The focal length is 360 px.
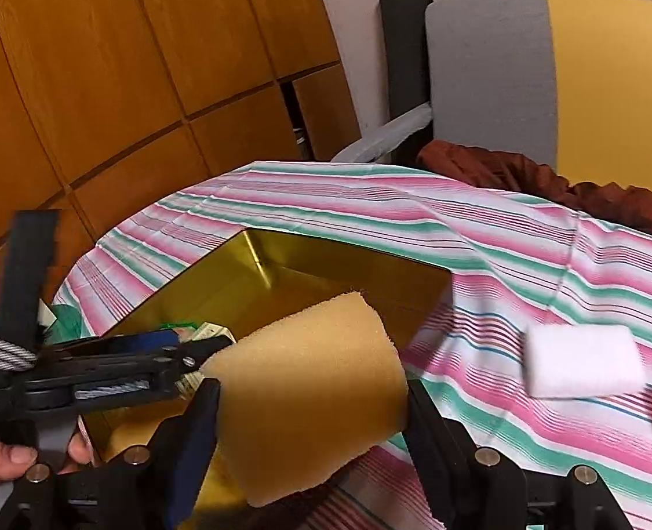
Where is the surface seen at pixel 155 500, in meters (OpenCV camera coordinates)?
(-0.036, 0.049, 0.057)

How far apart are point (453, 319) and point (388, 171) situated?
13.11 inches

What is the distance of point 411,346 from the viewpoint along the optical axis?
214mm

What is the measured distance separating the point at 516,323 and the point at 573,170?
722 mm

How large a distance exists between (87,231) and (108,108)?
1.037 ft

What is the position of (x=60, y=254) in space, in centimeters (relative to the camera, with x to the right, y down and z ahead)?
(-64.3, -3.8, 69.4)

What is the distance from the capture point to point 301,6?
3.559 feet

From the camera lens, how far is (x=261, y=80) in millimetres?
1053

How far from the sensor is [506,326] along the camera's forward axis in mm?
246

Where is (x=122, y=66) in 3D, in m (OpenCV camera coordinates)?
(-0.509, -0.521, 0.703)

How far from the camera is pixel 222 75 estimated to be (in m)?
0.942

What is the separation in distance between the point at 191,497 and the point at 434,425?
0.212 ft

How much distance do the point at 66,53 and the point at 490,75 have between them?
41.65 inches

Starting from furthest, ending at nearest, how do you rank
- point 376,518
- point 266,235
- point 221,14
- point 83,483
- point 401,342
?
point 221,14 → point 266,235 → point 401,342 → point 376,518 → point 83,483

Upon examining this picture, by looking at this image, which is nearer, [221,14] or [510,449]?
[510,449]

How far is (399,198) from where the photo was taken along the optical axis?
47.1cm

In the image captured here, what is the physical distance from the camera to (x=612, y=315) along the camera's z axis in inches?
9.04

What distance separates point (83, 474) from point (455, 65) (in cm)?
105.7

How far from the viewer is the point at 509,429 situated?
0.187 metres

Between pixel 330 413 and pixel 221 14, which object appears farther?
pixel 221 14

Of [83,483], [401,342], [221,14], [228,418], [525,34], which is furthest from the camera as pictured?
[221,14]

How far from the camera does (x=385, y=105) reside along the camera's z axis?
1.345 metres

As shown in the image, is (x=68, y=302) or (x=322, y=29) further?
(x=322, y=29)
